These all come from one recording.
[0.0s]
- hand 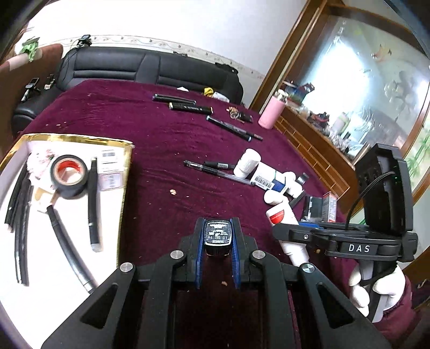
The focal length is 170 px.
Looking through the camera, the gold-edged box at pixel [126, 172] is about nineteen centimetres away.
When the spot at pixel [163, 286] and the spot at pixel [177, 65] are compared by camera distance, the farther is the spot at pixel [177, 65].
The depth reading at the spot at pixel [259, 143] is fifty-one centimetres.
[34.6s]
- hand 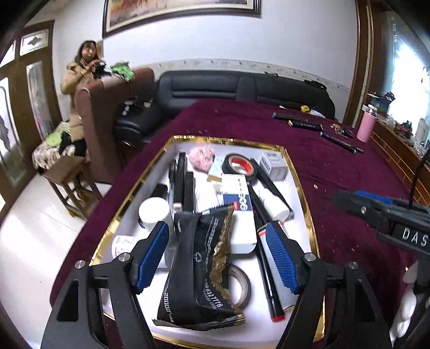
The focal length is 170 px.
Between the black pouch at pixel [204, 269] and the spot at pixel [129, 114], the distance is one hundred thirty-nine centimetres.
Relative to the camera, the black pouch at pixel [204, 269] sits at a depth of twelve centimetres.
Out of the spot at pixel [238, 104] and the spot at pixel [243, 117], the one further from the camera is the spot at pixel [238, 104].
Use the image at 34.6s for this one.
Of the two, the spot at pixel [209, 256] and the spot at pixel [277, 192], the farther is the spot at pixel [277, 192].
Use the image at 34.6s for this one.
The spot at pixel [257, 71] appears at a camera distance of one hundred thirty-eight centimetres.
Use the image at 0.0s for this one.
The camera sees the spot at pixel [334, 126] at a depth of ninety-eight centimetres.
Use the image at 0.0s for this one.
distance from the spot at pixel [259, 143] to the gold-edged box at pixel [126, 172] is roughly forty-two centimetres
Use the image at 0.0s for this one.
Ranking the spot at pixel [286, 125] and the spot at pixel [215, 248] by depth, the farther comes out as the spot at pixel [286, 125].
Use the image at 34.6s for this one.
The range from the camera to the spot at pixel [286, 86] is one hundred twenty-seven centimetres.
